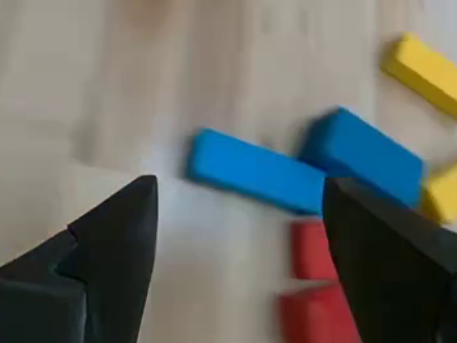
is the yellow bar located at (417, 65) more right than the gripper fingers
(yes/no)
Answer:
yes
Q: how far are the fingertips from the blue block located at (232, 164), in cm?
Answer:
10.3 centimeters
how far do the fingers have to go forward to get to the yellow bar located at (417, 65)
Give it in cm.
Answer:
17.1 centimeters
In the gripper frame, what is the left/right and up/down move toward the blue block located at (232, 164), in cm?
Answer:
0.5 centimeters right, then 3.9 centimeters down
